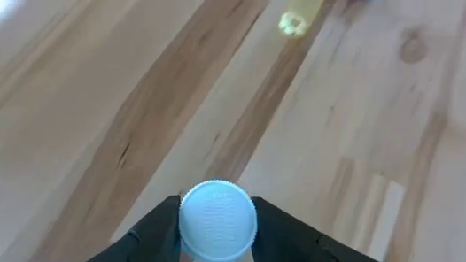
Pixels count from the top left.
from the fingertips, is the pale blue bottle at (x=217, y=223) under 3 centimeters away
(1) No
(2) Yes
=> 2
